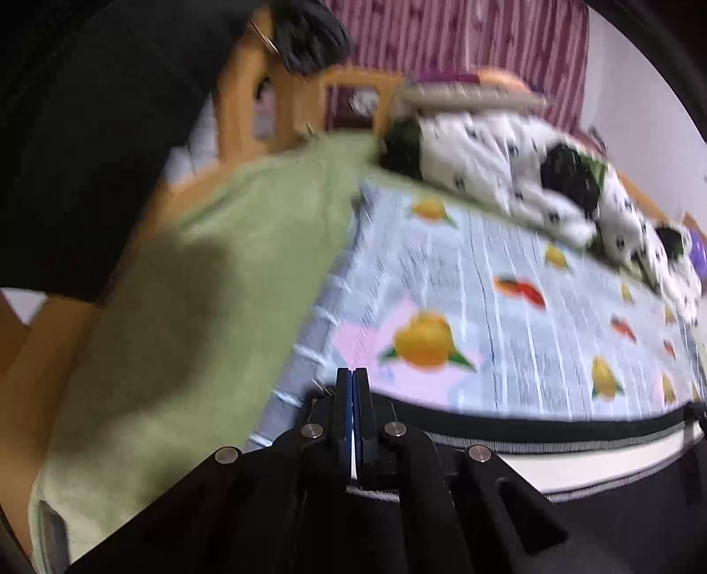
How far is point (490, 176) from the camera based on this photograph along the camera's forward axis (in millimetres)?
436

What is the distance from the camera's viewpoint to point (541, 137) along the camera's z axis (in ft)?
1.215

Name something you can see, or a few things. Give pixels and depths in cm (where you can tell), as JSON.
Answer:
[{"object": "green sheet", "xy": [212, 287], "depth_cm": 24.0}, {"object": "fruit-print mat", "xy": [508, 309], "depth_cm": 26.8}, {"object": "black pants", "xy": [619, 521]}]

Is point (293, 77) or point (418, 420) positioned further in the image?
point (293, 77)

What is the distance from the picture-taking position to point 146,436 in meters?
0.129

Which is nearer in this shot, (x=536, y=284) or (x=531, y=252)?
(x=536, y=284)

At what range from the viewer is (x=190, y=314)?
0.213 m

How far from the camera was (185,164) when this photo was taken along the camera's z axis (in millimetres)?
306

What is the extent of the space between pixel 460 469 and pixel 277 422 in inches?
5.09

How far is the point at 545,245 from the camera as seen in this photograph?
1.255 ft

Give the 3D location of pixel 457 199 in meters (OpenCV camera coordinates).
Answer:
(0.219, -0.219, 0.491)

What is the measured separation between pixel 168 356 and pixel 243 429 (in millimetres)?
88

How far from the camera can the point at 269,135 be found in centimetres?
53.9

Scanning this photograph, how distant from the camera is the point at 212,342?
198mm

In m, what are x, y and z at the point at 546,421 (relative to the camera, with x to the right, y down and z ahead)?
(0.167, 0.097, 0.170)

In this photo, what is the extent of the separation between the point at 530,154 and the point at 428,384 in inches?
20.11

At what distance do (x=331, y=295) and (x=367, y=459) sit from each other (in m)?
0.193

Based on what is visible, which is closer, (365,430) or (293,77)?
(365,430)
